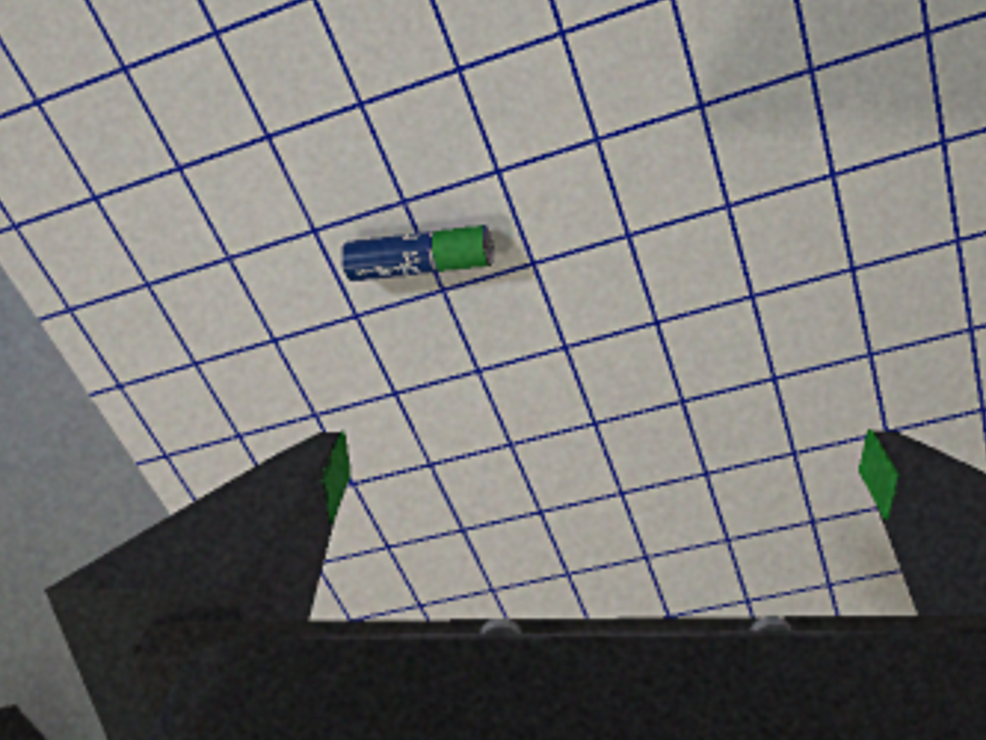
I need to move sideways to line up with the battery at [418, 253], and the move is 5.6 cm left.
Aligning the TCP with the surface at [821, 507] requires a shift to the right.
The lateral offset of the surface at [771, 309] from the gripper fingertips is 6.6 cm right.
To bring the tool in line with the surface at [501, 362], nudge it left.
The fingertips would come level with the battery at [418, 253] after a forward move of 11.6 cm.
